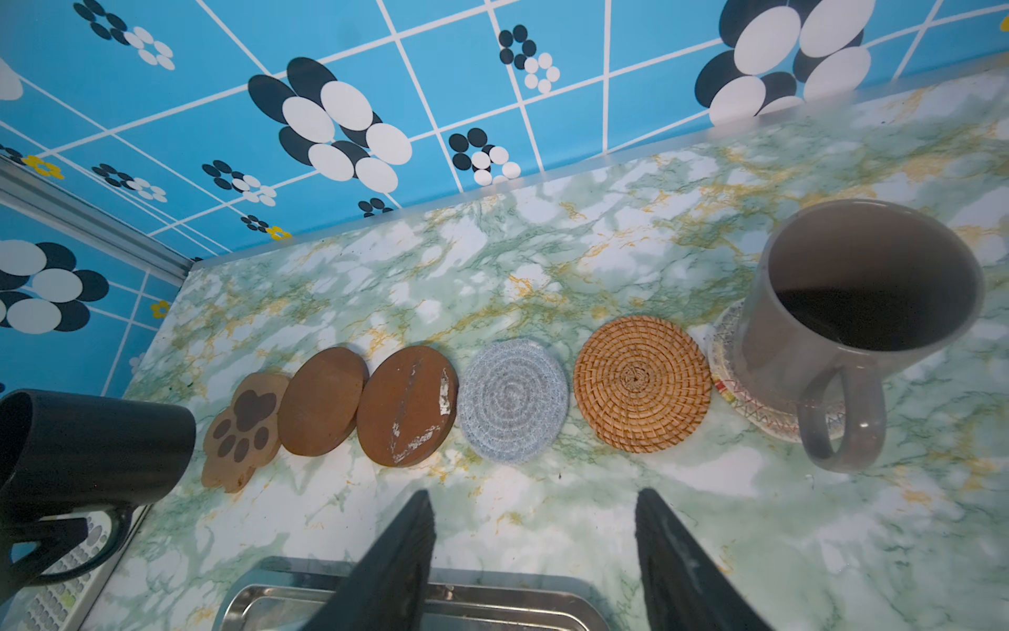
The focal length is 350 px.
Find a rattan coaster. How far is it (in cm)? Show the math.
Pixel: (642, 377)
Opposite edges: (583, 415), (700, 351)
Span in pixels = √((700 - 583)² + (415 - 351)²) = 133 px
Actual span ≈ 10.5 cm
Distance = focal length × actual span / span in pixels = 350 × 10.5 / 133 = 27.6 cm
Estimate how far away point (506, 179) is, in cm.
48.4
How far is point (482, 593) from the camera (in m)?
0.25
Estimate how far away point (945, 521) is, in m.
0.20
